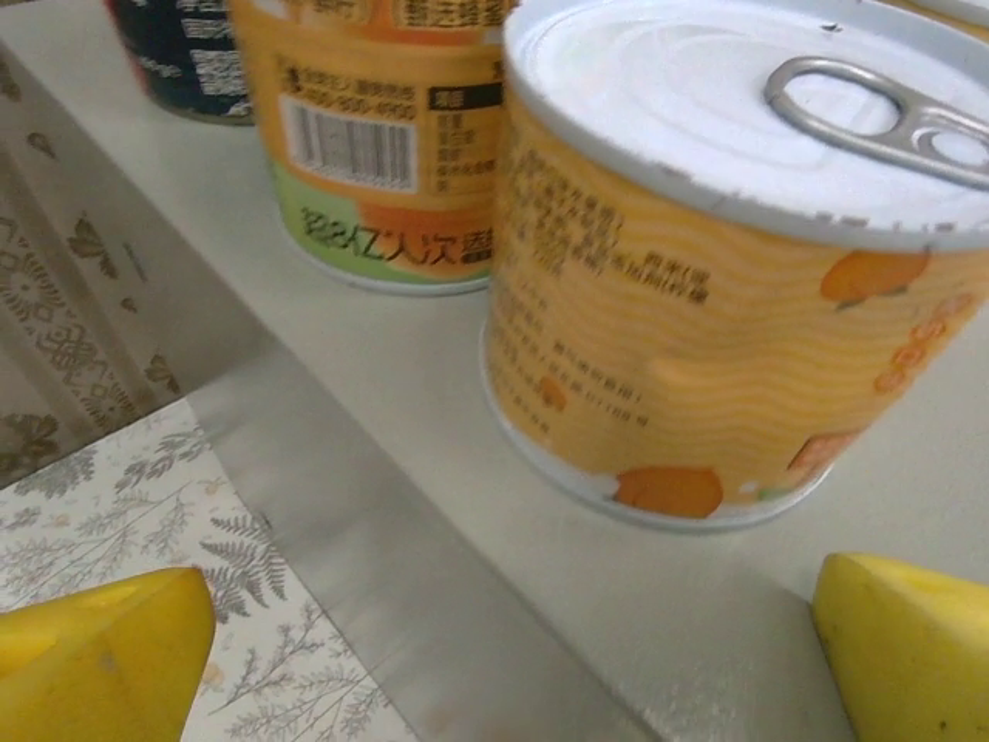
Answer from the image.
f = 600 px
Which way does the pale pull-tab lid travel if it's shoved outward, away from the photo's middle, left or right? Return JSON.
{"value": "right"}

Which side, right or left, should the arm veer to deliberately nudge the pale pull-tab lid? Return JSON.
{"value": "right"}

